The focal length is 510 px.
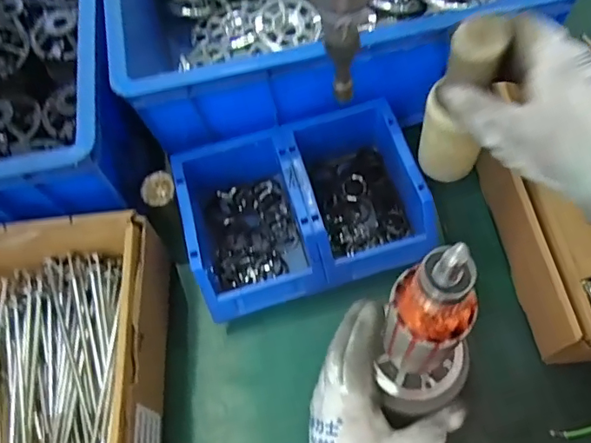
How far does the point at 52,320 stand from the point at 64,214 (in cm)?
9.1

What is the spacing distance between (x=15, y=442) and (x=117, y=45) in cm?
33.1

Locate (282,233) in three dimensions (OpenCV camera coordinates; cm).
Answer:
(-1.3, 1.2, 51.2)

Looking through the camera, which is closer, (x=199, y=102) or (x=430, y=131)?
(x=430, y=131)

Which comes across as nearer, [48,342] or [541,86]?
[541,86]

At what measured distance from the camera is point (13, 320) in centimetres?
45.5

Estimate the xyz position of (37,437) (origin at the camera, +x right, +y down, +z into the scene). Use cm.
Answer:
(-19.8, 16.7, 40.7)

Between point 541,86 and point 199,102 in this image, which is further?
point 199,102

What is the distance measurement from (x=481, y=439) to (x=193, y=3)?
1.843ft

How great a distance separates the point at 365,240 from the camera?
49.8 cm

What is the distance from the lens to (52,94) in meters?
0.54

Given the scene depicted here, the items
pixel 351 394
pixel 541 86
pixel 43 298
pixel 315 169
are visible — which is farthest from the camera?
pixel 315 169

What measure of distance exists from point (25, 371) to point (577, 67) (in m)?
0.46

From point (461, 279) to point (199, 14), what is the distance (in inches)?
20.28

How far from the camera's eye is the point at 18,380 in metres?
0.43

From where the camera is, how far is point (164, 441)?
1.451 ft

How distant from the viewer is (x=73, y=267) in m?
0.47

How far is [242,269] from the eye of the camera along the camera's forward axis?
0.49m

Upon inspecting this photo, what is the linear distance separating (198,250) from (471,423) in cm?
27.4

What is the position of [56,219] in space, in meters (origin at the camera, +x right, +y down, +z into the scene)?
(-0.203, -0.002, 0.450)

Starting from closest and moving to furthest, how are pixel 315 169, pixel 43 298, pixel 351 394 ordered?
pixel 351 394 < pixel 43 298 < pixel 315 169

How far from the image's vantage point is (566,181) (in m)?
0.29

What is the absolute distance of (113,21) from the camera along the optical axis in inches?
18.06
